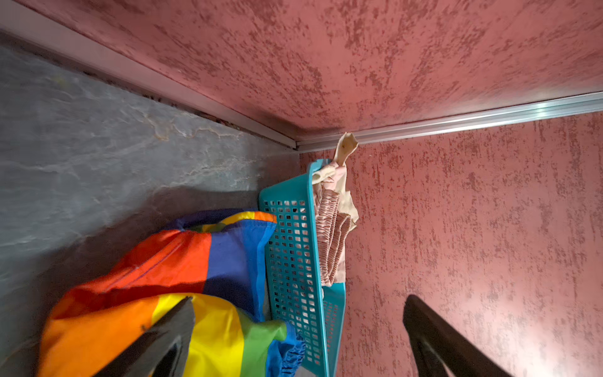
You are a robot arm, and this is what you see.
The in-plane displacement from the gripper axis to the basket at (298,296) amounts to 0.002 m to the right and 0.211 m down.
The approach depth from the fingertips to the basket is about 0.170 m.
